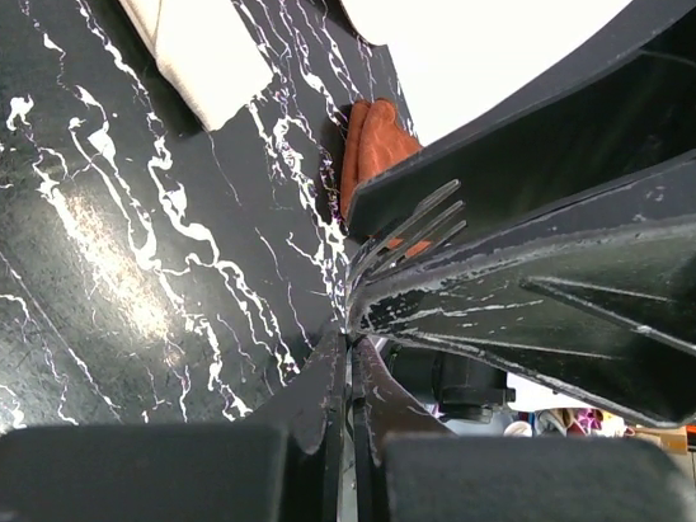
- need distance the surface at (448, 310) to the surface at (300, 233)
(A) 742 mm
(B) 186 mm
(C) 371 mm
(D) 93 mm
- C
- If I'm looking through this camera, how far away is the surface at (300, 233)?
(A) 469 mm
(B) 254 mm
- A
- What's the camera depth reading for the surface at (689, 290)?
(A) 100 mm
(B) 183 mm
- A
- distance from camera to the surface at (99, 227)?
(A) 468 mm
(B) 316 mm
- B
